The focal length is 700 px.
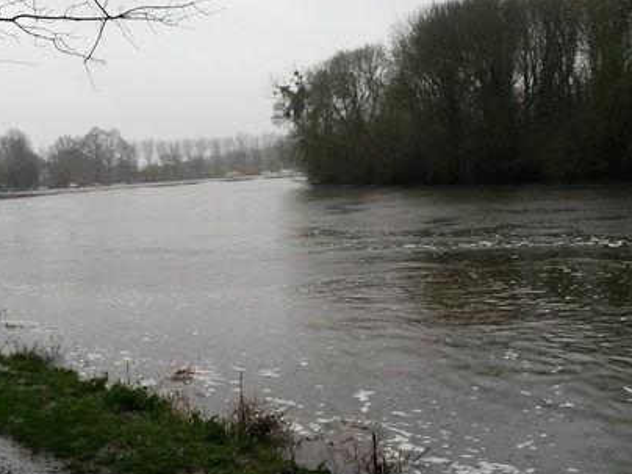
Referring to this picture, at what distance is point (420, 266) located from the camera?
17.3m

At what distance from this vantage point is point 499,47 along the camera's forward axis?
163ft

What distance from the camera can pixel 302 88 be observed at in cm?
7141

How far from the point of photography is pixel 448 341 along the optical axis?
10439mm

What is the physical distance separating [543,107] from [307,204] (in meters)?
18.3

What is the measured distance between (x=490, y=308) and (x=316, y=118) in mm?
59220

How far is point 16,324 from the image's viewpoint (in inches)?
513

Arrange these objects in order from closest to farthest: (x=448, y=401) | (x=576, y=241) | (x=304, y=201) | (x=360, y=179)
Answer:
(x=448, y=401) → (x=576, y=241) → (x=304, y=201) → (x=360, y=179)

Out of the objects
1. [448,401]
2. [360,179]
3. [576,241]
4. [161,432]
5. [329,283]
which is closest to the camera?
[161,432]

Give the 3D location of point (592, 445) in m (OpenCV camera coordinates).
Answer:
(2.53, 1.91, 6.54)

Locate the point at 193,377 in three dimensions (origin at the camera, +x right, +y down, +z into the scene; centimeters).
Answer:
(-163, 187, 919)

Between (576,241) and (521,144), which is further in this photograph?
(521,144)

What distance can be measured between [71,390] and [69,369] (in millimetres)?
1525

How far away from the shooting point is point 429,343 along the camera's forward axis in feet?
34.1

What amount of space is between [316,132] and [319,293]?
184 feet

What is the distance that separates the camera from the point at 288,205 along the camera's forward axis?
4576 centimetres

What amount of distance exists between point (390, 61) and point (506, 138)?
1836 centimetres

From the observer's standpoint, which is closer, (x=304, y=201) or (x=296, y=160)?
(x=304, y=201)

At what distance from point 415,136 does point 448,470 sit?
170 ft

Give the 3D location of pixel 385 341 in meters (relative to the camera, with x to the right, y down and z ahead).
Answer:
(1.04, 1.58, 10.57)

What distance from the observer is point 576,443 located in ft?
21.6

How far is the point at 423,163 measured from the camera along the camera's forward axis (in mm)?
57699
